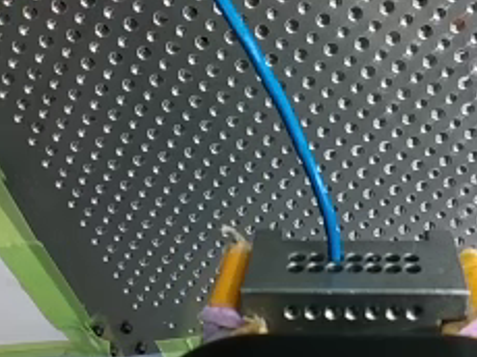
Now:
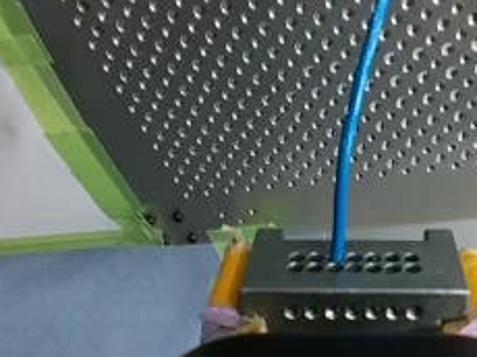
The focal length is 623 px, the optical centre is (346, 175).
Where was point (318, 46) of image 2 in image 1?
[268, 165]
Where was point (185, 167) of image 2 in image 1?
[135, 278]
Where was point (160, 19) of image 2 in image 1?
[114, 140]
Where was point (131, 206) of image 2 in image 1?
[79, 317]
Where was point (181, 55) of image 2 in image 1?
[134, 172]
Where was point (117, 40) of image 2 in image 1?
[70, 159]
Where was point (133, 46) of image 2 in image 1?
[87, 165]
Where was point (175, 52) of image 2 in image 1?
[128, 170]
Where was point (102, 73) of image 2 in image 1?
[54, 189]
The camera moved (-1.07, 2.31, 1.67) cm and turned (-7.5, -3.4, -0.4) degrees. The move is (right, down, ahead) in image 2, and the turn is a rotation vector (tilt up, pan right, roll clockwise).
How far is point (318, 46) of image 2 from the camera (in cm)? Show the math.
Match in image 1: (268, 165)
Lens distortion: small
With the camera's turn undone = (268, 165) rotated by (7.5, 3.4, 0.4) degrees = (305, 83)
Disparity in y = 83 - 46 = 37 px
Pixels from centre = 83 - 175 = -92 px
Depth = (focal length · move down - pixels from centre · move ahead) / disparity = (623 · 2.31 - (-92) · 1.67) / 37 = (1439.13 - (-153.64)) / 37 = 1592.77 / 37 = 43.0 cm
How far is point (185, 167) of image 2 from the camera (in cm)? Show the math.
Match in image 1: (135, 278)
Lens distortion: small
With the camera's turn undone = (135, 278) rotated by (7.5, 3.4, 0.4) degrees = (177, 193)
Disparity in y = 193 - 167 = 26 px
Pixels from centre = 193 - 175 = 18 px
Depth = (focal length · move down - pixels from centre · move ahead) / disparity = (623 · 2.31 - 18 · 1.67) / 26 = (1439.13 - 30.06) / 26 = 1409.07 / 26 = 54.2 cm
